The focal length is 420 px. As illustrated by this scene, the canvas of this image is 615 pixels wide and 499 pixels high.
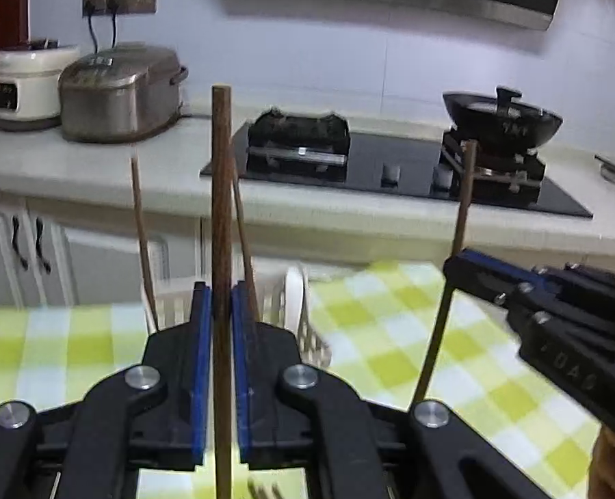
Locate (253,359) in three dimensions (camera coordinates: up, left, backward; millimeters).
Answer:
(-24, 11, -87)

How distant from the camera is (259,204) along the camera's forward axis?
0.67 metres

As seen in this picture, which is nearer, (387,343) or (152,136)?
(387,343)

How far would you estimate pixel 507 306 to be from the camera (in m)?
0.18

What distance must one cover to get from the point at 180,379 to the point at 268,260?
2.183 feet

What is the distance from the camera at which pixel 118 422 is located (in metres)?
0.06

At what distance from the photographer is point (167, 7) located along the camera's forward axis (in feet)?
3.40

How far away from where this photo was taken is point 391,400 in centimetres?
44.9

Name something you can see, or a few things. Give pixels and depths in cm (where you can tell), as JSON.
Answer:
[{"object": "brown chopstick", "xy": [222, 221]}, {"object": "black hob", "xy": [395, 167]}, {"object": "wok", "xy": [501, 122], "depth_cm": 78.2}, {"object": "white counter", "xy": [60, 167], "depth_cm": 71.5}]

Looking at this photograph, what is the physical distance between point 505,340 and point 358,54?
2.863 feet

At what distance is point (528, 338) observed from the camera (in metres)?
0.15

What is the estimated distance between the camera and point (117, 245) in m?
0.75

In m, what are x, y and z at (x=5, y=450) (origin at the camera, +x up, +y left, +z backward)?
(-0.035, 0.046, -0.050)

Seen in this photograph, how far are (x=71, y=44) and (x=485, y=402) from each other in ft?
4.66

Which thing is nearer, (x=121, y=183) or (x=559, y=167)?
(x=121, y=183)

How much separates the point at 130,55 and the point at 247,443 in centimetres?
98.8

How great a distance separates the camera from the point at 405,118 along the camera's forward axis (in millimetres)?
1176

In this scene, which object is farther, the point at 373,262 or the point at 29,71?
the point at 29,71
